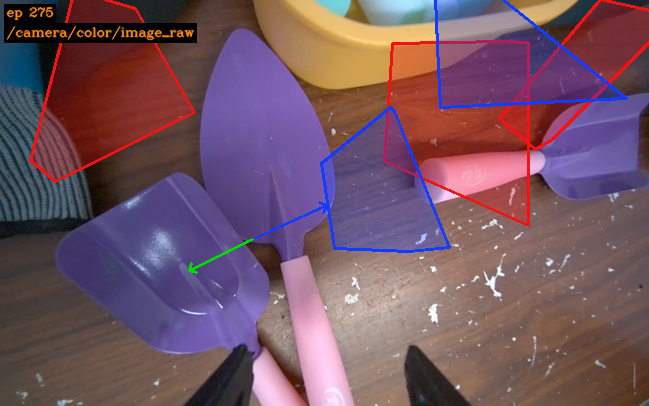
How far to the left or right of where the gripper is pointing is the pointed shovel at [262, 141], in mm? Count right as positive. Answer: -34
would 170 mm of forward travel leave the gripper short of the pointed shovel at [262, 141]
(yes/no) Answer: no
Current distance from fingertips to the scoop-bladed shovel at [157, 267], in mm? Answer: 90
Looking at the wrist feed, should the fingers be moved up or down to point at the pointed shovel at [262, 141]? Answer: up
